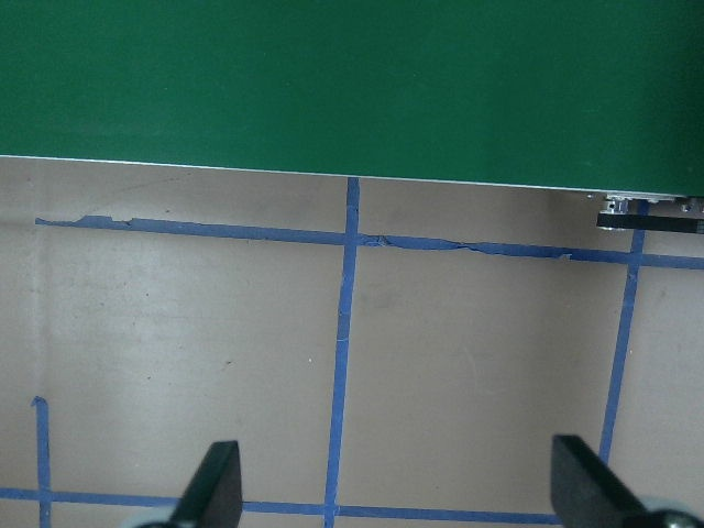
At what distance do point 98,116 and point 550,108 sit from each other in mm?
295

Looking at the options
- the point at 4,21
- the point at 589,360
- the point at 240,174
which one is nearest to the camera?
the point at 4,21

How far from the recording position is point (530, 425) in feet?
1.473

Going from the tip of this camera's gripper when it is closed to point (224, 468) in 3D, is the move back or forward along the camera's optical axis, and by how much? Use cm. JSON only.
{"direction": "back", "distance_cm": 3.0}

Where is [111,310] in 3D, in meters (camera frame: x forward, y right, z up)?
(0.420, -0.199, -0.038)

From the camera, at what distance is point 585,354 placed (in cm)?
44.1

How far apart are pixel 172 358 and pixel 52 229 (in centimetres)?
14.0

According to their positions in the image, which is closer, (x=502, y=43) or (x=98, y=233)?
(x=502, y=43)

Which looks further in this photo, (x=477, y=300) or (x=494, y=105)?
(x=477, y=300)

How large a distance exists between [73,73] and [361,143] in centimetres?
19.0

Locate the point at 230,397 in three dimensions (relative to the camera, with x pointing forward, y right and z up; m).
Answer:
(0.435, -0.105, -0.114)

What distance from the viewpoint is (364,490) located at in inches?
17.84

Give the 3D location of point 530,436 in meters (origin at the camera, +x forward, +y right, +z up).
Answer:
(0.451, 0.155, -0.152)

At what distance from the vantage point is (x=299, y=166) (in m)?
0.336

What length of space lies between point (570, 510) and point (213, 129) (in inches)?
11.45

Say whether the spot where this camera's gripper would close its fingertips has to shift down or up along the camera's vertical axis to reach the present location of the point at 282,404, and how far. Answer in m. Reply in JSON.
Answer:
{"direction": "down", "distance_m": 0.062}

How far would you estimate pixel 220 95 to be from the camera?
0.330m

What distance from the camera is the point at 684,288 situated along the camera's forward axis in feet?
1.425

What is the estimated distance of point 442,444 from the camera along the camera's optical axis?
44.9 cm

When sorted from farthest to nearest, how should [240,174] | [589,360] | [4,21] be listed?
[589,360]
[240,174]
[4,21]

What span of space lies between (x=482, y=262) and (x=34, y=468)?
0.422m

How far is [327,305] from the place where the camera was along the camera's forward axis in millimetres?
426

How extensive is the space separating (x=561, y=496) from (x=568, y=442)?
0.015m

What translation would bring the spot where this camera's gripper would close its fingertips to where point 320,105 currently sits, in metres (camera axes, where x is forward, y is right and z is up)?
(0.173, -0.034, 0.161)

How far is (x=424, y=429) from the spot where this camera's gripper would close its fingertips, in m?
0.303

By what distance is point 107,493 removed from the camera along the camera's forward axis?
445 millimetres

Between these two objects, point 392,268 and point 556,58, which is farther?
point 392,268
